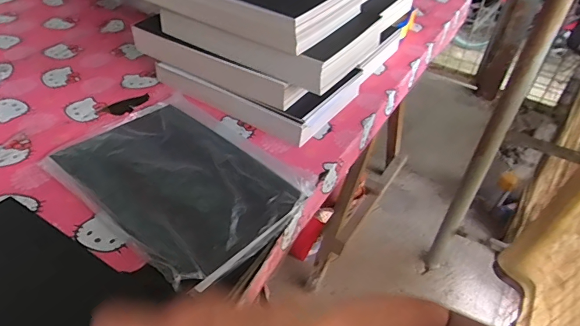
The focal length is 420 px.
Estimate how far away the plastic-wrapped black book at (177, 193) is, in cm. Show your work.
Edge pixels: (41, 163), (315, 179)
Actual span ≈ 46.3 cm
Apparent span = sqrt((315 - 41)^2 + (179 - 163)^2) = 274 px
Depth = focal length * actual span / apparent span = 420 * 46.3 / 274 = 71.0 cm
